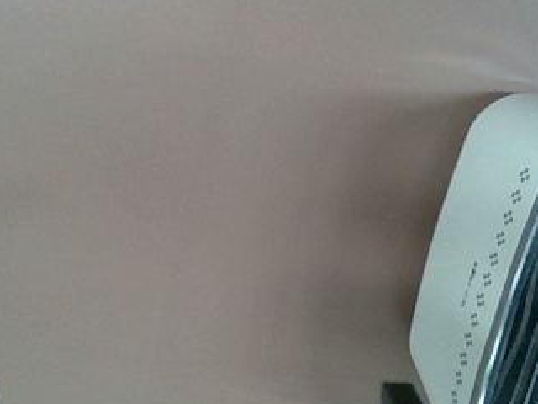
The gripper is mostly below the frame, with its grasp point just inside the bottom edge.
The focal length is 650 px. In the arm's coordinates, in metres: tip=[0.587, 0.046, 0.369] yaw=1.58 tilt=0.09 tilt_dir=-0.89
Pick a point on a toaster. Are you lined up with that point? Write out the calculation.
Toaster: at (486, 260)
Where the gripper would land: (250, 156)
Error right in the picture ≈ 0.150 m
Error up in the picture ≈ -0.043 m
Picture right, in the arm's axes = (cos(yaw), sin(yaw)) = (cos(1.58), sin(1.58)) = (-0.009, 1.000)
Picture up, in the arm's axes = (-sin(yaw), cos(yaw)) = (-1.000, -0.009)
Move = error right * picture right + error up * picture up = 0.150 * (-0.009, 1.000) + (-0.043) * (-1.000, -0.009) = (0.042, 0.150) m
Goal = tip + move = (0.587, 0.046) + (0.042, 0.150) = (0.629, 0.196) m
Distance to move = sqrt(0.042^2 + 0.150^2) = 0.156 m
Lined up (within 0.02 m)? 0.156 >= 0.02, so no
